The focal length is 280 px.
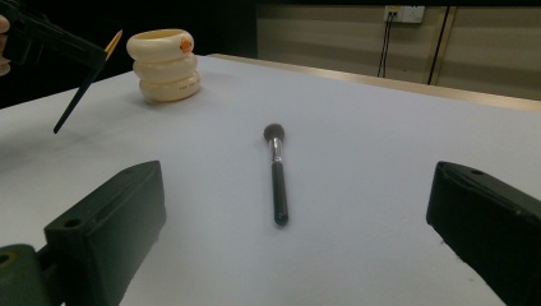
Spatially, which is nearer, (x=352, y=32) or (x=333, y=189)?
(x=333, y=189)

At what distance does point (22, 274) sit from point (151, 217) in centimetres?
3.3

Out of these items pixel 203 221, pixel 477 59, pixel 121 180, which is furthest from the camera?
pixel 477 59

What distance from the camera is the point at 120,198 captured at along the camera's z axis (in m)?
0.067

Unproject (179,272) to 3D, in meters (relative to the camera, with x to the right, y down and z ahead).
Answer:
(-0.064, 0.085, 0.196)

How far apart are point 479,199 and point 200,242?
0.190 metres

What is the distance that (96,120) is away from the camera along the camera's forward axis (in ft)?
1.364

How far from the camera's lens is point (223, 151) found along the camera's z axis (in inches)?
12.70

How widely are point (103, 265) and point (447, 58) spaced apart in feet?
5.265

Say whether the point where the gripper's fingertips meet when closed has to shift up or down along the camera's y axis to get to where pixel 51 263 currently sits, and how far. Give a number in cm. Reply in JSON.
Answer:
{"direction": "down", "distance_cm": 1.6}

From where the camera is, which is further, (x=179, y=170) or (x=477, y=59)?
(x=477, y=59)

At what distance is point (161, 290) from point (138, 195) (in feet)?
0.471

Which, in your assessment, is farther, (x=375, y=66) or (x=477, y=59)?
(x=375, y=66)

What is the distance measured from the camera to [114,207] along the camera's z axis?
65mm

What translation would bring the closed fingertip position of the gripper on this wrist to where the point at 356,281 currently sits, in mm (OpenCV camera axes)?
(48, 78, 68)

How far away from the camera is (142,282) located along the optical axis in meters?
0.191

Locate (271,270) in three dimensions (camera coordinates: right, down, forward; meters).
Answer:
(0.001, 0.082, 0.191)

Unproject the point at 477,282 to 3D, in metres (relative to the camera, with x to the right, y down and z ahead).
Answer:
(0.132, 0.082, 0.174)

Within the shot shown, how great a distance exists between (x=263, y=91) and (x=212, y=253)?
1.052ft

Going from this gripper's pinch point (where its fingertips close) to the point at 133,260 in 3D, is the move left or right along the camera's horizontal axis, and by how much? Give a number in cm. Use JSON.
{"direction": "left", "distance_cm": 4.5}

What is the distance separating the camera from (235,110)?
0.413 m

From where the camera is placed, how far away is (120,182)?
0.073 meters

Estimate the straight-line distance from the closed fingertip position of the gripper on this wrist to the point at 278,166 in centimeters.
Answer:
16.1

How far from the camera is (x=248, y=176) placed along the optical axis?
28.1cm

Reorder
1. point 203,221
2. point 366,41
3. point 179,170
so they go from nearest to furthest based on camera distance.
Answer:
point 203,221
point 179,170
point 366,41

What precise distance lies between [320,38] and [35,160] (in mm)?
1530

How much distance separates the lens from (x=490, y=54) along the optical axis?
1.216 m
